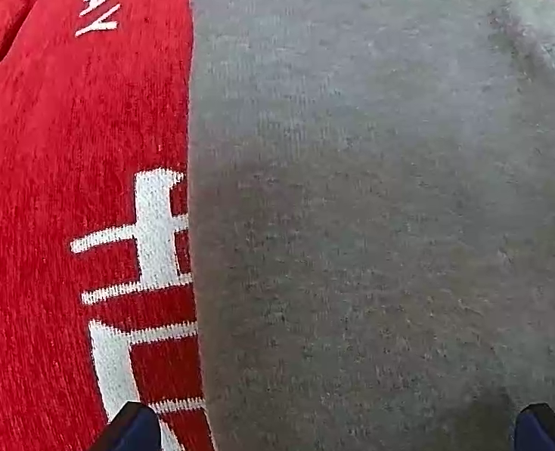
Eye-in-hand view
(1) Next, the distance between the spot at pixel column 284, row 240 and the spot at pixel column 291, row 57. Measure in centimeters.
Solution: About 8.2 cm.
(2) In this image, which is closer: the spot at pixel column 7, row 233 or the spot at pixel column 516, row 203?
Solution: The spot at pixel column 516, row 203.
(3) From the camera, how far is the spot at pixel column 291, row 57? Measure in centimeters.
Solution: About 17.9 cm.
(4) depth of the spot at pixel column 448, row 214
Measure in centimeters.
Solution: About 13.9 cm.
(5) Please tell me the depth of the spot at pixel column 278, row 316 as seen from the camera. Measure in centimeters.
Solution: About 13.1 cm.
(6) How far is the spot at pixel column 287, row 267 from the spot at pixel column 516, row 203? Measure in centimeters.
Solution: About 7.7 cm.
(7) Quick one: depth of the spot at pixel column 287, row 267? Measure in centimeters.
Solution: About 13.7 cm.
